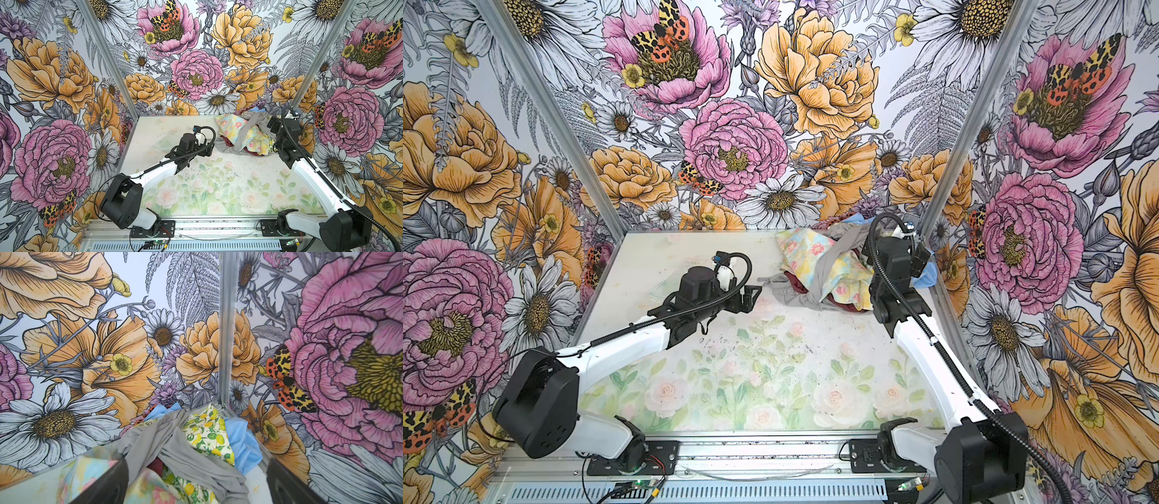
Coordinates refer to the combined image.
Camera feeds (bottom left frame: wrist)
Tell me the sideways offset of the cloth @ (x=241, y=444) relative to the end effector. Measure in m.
right 0.126 m
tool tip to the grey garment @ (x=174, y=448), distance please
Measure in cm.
about 25.9 cm
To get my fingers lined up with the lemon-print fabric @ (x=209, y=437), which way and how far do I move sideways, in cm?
right 3.3 cm
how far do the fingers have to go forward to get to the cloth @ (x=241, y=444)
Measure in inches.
about 8.5 in
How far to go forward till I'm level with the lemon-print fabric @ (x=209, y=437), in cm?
about 20.1 cm
